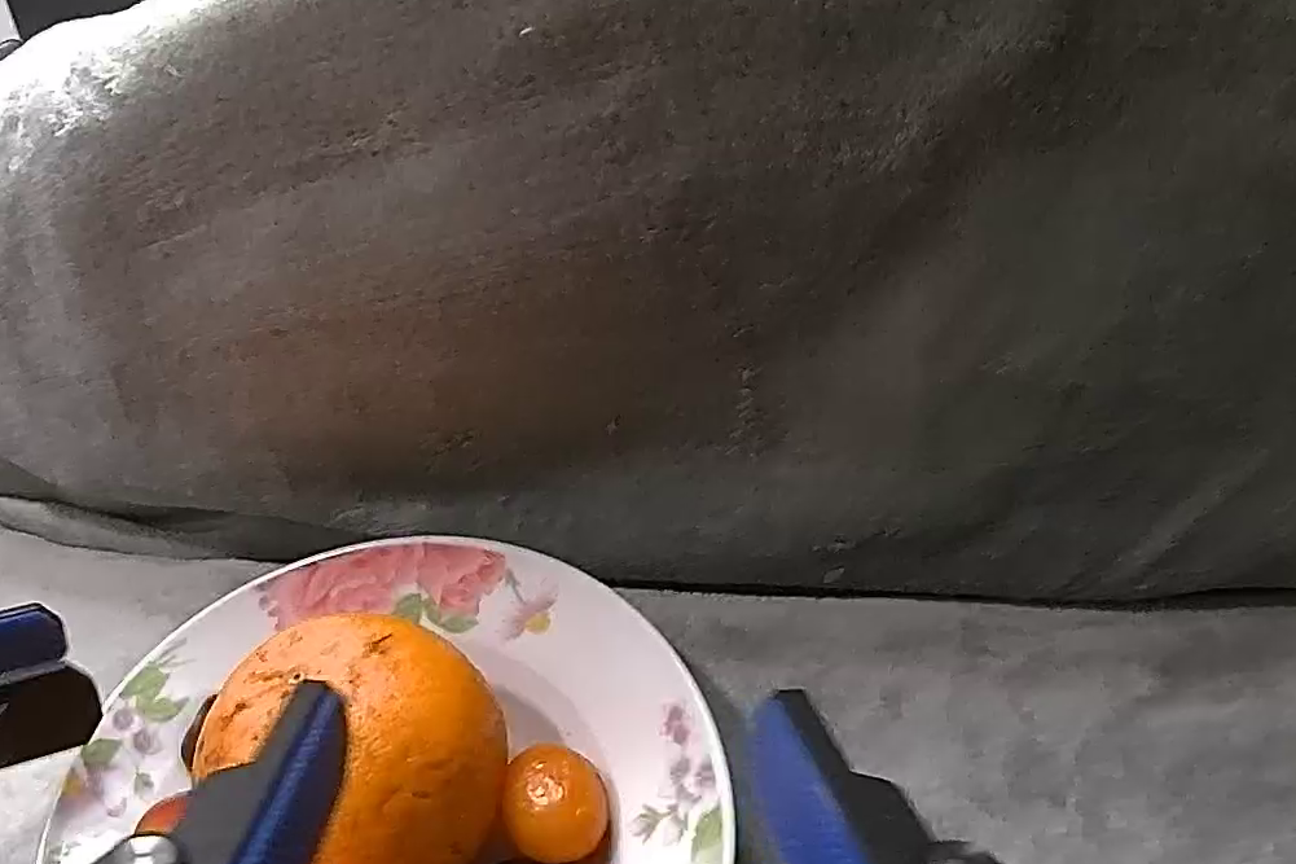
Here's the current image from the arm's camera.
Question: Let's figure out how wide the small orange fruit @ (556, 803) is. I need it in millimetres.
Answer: approx. 22 millimetres

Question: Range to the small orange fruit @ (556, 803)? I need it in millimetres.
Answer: approx. 156 millimetres

